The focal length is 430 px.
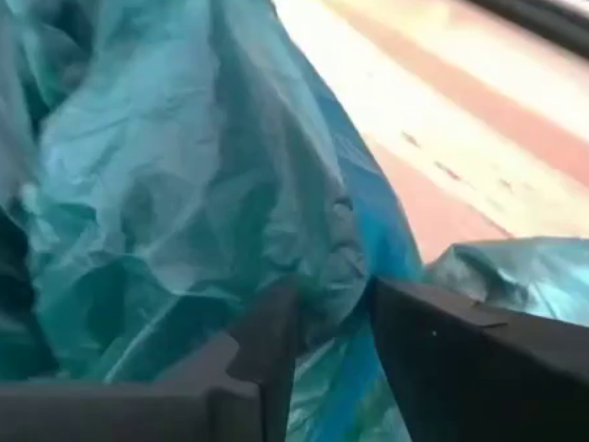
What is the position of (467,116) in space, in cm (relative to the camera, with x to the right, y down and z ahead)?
(13.8, -8.4, 33.8)

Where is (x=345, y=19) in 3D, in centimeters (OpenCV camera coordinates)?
(4.8, -19.0, 39.6)

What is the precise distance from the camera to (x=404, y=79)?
14.30 inches

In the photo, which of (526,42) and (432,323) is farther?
(526,42)

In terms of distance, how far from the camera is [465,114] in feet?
1.11

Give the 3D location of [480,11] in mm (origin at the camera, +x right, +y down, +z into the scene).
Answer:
(157, -177, 355)

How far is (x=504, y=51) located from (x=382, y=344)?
1.086 ft

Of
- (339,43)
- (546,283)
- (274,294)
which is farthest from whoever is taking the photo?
(339,43)

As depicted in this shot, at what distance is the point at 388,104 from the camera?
1.189 feet

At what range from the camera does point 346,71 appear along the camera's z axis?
0.38 m

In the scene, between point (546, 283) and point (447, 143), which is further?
point (447, 143)

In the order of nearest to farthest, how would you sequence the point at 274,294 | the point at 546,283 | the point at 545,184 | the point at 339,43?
the point at 274,294, the point at 546,283, the point at 545,184, the point at 339,43

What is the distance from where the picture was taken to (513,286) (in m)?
0.20

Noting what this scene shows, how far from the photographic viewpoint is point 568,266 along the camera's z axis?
192mm

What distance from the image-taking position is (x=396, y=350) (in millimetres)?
87

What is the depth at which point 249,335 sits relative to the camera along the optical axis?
7.1 centimetres

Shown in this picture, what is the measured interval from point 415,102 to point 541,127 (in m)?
0.10

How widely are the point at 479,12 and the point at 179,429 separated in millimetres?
410

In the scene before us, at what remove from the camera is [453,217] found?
32.4 centimetres

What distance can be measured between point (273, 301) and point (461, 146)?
29.3 centimetres

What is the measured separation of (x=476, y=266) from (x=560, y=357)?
0.603 ft

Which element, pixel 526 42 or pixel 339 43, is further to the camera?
pixel 339 43

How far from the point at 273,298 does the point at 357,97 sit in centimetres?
31.7
